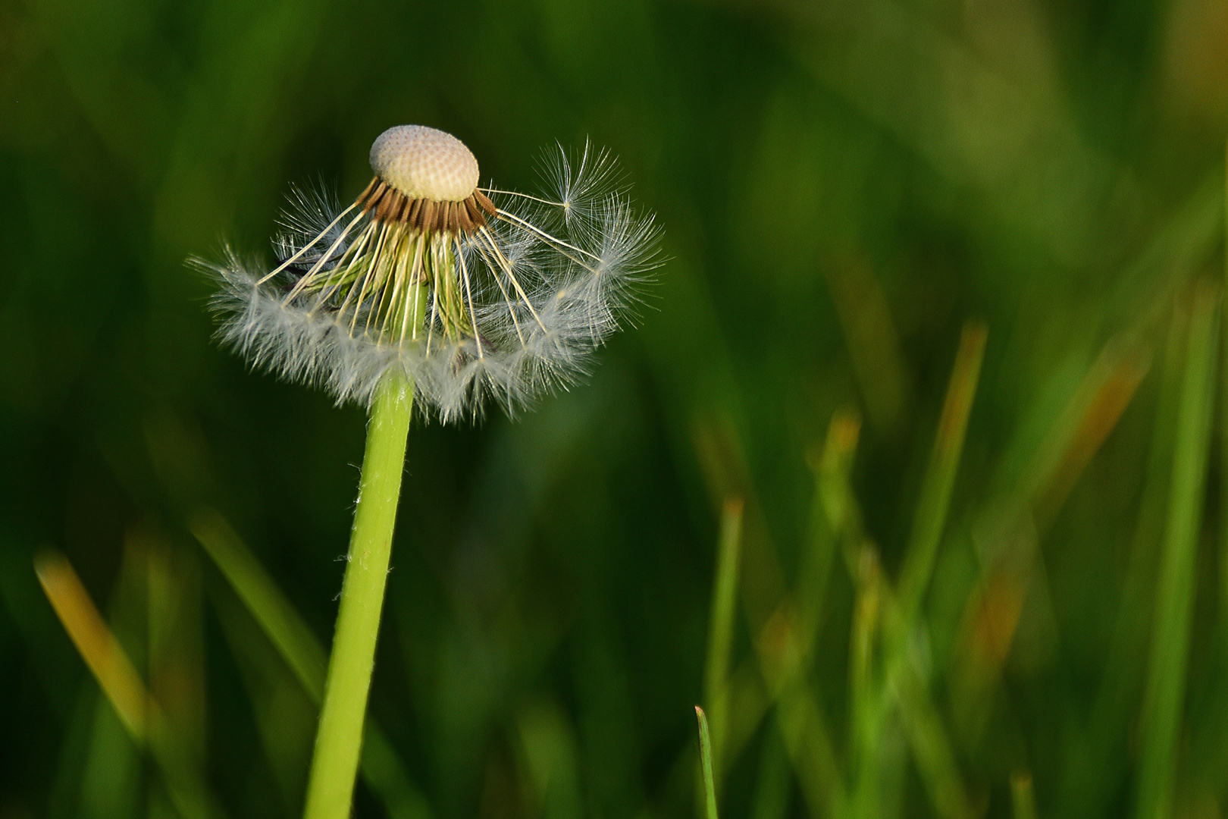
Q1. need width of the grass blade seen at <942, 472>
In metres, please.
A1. It's about 0.003 metres across.

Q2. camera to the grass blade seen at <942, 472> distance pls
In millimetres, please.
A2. I'd say 177 millimetres.

